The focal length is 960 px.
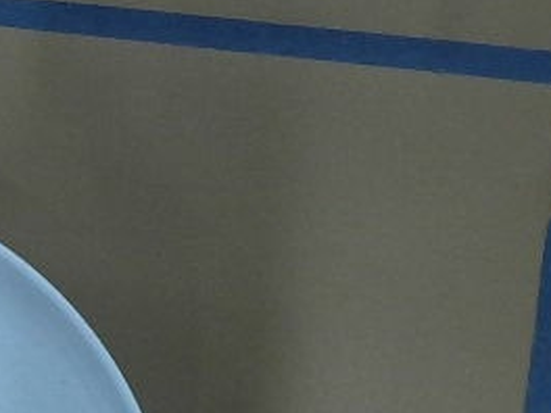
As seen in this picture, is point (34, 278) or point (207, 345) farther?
point (207, 345)

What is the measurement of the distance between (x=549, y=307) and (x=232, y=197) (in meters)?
0.100

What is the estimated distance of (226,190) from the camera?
0.303 m

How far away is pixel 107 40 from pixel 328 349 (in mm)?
119

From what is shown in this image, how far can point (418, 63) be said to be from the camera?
0.300 meters

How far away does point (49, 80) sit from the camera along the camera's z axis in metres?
0.300

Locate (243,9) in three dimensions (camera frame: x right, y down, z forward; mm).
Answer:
(-10, -61, 298)

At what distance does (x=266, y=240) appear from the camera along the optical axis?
305mm

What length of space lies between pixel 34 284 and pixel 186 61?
84 millimetres

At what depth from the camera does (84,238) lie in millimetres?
306

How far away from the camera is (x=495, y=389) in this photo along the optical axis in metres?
0.308

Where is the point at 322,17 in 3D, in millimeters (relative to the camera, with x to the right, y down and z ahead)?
(14, -58, 299)

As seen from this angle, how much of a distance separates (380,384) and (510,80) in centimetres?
10.1

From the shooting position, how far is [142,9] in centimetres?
29.8

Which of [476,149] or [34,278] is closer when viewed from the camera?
[34,278]

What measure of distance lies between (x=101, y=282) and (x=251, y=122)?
70 millimetres

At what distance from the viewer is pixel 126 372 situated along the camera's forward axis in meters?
0.310

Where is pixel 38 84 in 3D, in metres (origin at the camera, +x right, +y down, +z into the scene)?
(-0.075, -0.039, 0.301)

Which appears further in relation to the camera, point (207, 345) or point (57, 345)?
point (207, 345)

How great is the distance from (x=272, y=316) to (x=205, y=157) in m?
0.054

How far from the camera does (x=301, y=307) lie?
0.307 meters
